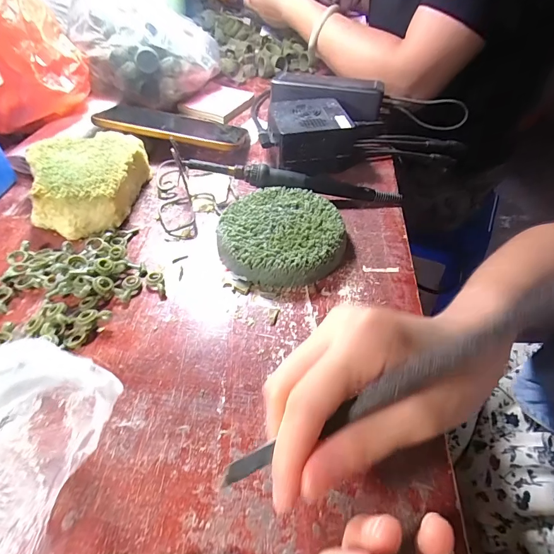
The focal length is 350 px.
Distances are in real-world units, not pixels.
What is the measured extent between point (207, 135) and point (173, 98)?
0.064m

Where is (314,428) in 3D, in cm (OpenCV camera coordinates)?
(1.4, 5.7, 13.4)

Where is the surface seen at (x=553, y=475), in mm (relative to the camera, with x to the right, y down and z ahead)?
(219, 158, 282)

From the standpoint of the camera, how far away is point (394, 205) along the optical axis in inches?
13.49

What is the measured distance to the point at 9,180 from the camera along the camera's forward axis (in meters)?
0.358

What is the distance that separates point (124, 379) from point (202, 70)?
0.407m

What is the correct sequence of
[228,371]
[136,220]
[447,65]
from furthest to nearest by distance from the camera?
1. [447,65]
2. [136,220]
3. [228,371]

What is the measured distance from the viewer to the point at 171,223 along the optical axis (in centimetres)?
32.5

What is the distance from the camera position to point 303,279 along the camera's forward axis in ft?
0.884

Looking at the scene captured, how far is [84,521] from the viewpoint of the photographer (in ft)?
0.567

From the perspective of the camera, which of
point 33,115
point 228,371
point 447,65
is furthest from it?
point 447,65

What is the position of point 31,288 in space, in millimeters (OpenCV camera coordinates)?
(-187, 9, 271)

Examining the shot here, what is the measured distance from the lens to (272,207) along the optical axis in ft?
0.982

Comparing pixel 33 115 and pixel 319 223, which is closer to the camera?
pixel 319 223

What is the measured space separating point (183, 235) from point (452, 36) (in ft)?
1.242

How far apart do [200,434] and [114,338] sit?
0.093 m

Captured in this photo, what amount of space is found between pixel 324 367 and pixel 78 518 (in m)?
0.146

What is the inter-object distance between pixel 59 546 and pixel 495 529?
0.329 meters

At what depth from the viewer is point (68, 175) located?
0.301m

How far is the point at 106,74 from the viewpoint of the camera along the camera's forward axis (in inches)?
16.31

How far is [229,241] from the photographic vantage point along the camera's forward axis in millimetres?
277

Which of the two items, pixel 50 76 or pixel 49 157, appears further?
pixel 50 76

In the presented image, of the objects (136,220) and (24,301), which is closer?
(24,301)
